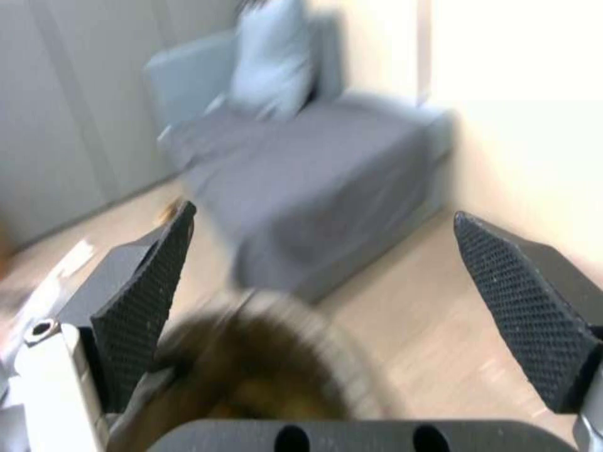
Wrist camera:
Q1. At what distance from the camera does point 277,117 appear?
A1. Seen from the camera, point 277,117 lies at a depth of 51.2 in.

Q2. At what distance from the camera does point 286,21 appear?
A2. Seen from the camera, point 286,21 lies at a depth of 48.2 in.

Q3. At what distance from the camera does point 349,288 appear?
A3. Seen from the camera, point 349,288 lies at a depth of 37.1 in.

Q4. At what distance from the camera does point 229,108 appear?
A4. Seen from the camera, point 229,108 lies at a depth of 63.6 in.

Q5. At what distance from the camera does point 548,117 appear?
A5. Seen from the camera, point 548,117 lies at a depth of 31.0 in.

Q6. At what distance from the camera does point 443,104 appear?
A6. Seen from the camera, point 443,104 lies at a depth of 40.3 in.

